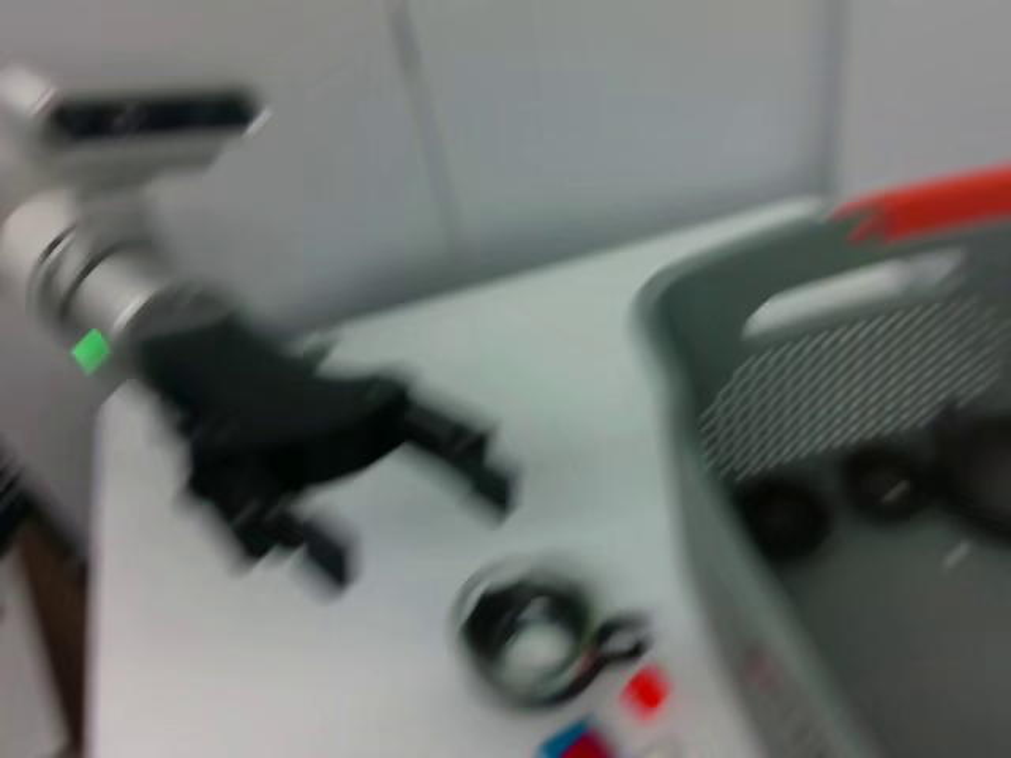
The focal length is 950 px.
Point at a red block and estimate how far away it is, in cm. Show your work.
Location: (642, 690)
Edge pixels: (631, 707), (662, 676)
Apparent span = √((662 − 631)² + (707 − 676)²) = 44 px
Actual span ≈ 2.3 cm
Distance from the camera = focal length × actual span ÷ apparent span = 950 × 2.3 ÷ 44 = 49.7 cm
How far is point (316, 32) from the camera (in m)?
0.632
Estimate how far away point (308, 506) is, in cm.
60.8
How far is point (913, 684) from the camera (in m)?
0.462
